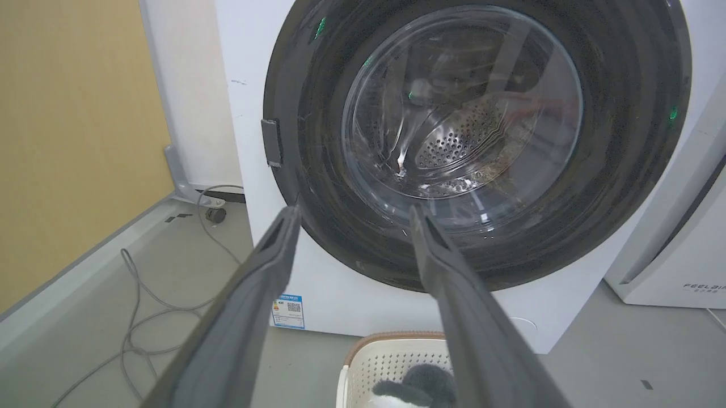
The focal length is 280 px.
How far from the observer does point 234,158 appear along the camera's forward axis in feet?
3.326

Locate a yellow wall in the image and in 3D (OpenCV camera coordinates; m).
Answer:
(68,142), at (-0.714, -0.137, 0.648)

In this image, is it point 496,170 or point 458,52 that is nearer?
point 458,52

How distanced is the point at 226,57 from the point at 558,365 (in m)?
0.843

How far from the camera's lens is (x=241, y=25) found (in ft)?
1.053

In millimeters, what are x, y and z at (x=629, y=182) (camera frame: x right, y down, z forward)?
(331, -18, 323)

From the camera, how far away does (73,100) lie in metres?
0.643

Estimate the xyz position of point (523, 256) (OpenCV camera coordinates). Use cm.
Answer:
(24.0, 8.7, 40.1)

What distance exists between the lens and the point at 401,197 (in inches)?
17.72

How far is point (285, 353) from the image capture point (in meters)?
0.590

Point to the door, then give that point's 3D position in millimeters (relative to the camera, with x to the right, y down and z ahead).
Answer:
[476,142], at (175, -82, 412)

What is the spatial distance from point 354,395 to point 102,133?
895 millimetres

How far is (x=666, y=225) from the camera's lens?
2.010 ft

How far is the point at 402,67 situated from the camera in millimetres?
352

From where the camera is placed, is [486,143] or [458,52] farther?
[486,143]

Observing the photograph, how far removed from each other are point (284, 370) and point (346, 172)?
0.439m

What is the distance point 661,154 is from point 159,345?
0.925 metres

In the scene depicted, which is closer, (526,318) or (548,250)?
(548,250)

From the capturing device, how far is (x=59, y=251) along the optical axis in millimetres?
655
